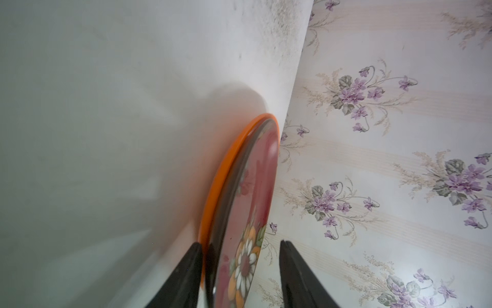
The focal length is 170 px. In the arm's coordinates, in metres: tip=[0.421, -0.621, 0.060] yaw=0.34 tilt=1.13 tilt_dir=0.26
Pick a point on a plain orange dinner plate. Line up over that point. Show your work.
Plain orange dinner plate: pixel (221, 176)
Spot straight below the gripper: (186, 221)
Offset right in the picture ~ 0.014 m
Offset up in the picture ~ 0.031 m
Picture right, in the arm's axes = (cos(yaw), sin(yaw)) = (cos(0.34), sin(0.34)) = (0.943, 0.333)
Picture up, in the arm's axes = (-sin(yaw), cos(yaw)) = (-0.333, 0.943)
Move = offset right * picture right + offset up * picture up = 0.014 * (0.943, 0.333) + 0.031 * (-0.333, 0.943) = (0.003, 0.034) m
New position = tip + move = (0.421, -0.621) + (0.003, 0.034) = (0.424, -0.587) m
Length of the move = sqrt(0.003**2 + 0.034**2) = 0.034 m
Already lined up (within 0.02 m)? 0.034 >= 0.02, so no
